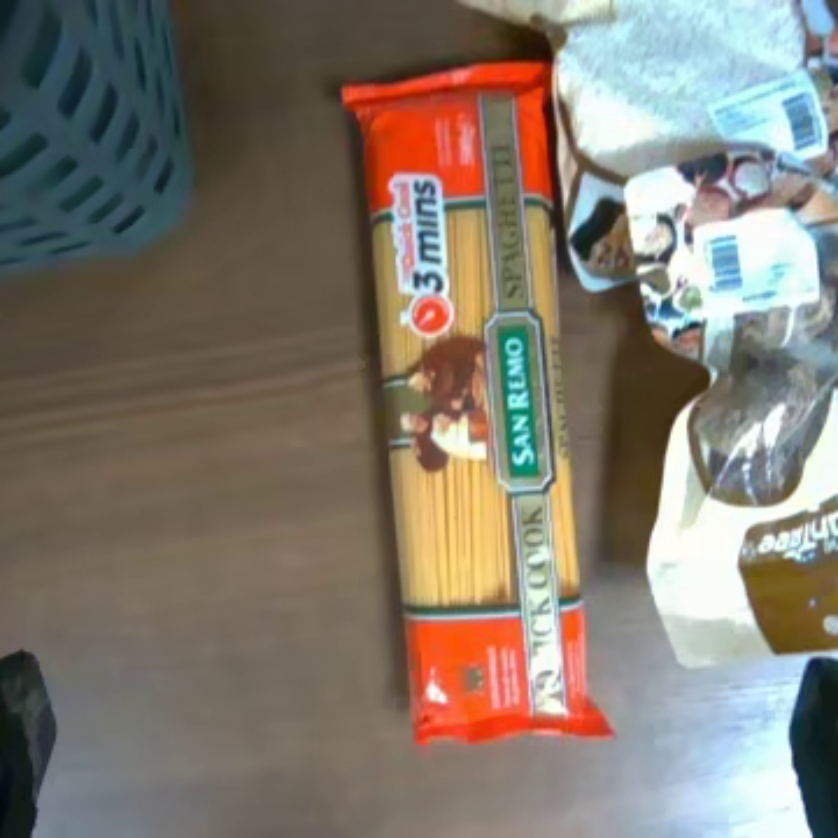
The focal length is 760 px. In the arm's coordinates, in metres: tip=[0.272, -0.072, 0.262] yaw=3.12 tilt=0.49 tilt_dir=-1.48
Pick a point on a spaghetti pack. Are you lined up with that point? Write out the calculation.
Spaghetti pack: at (455, 126)
Where the gripper would land: (457, 529)
Offset right in the image ≈ -0.002 m
Offset up in the image ≈ 0.182 m
Image right, in the arm's axes = (cos(yaw), sin(yaw)) = (cos(3.12), sin(3.12)) = (-1.000, 0.022)
Image up, in the arm's axes = (-sin(yaw), cos(yaw)) = (-0.022, -1.000)
Move = offset right × image right + offset up × image up = -0.002 × (-1.000, 0.022) + 0.182 × (-0.022, -1.000) = (-0.002, -0.182) m
Target = tip + move = (0.272, -0.072) + (-0.002, -0.182) = (0.270, -0.254) m
Distance to move = √((-0.002)² + (-0.182)²) = 0.182 m
Lined up (within 0.02 m)? 0.182 ≥ 0.02, so no
